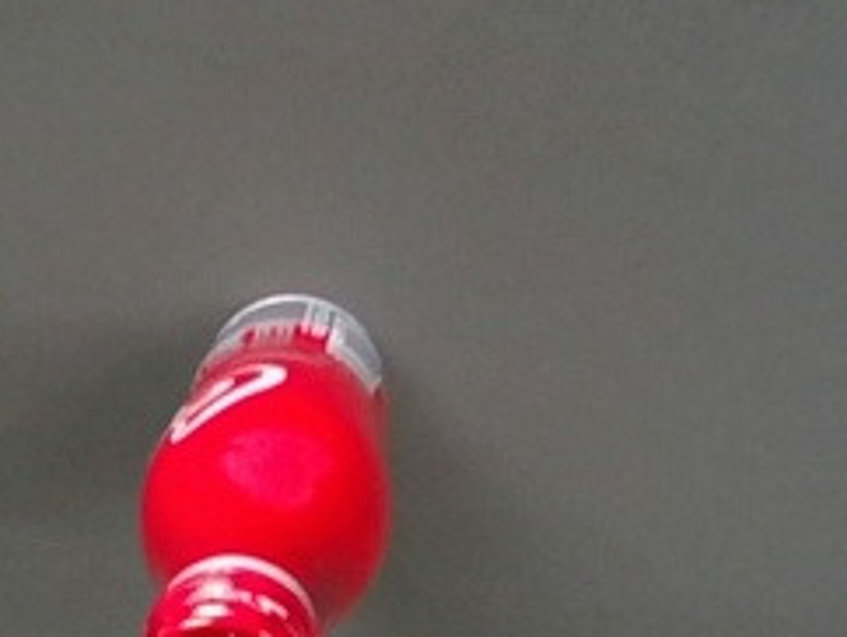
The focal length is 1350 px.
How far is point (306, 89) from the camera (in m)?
0.368
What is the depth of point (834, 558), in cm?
39.1
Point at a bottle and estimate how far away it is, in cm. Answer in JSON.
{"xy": [264, 484], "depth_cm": 26.6}
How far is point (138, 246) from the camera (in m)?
0.378
